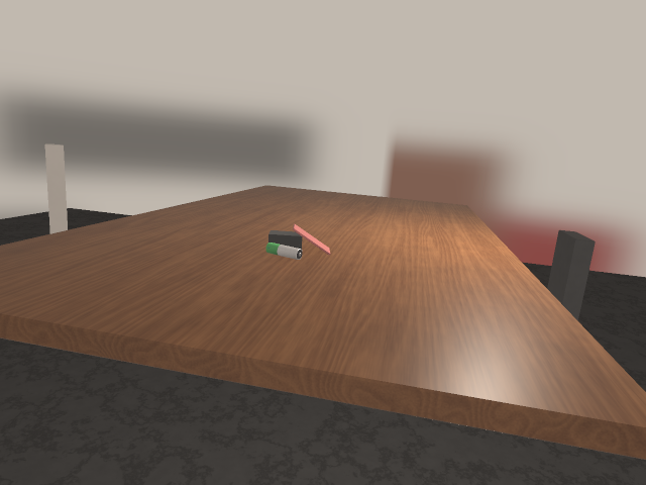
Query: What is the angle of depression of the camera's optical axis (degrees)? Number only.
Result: 13
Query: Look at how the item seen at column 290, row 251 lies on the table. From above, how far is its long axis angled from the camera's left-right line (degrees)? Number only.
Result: 30
